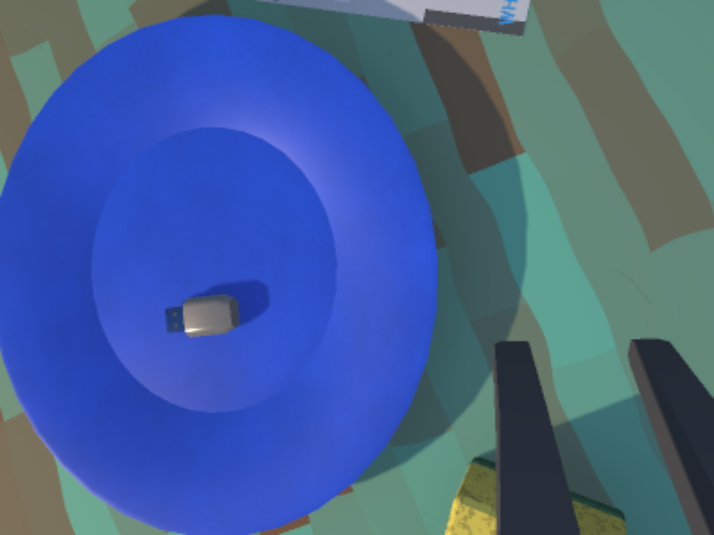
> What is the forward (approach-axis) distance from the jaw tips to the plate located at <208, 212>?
Around 162 mm.
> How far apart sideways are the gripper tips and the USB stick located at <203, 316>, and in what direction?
135 mm left.
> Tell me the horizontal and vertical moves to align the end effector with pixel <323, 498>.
75 mm left and 154 mm down.
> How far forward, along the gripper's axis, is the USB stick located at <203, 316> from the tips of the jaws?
Around 128 mm.
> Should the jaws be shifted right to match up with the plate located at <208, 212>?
No.
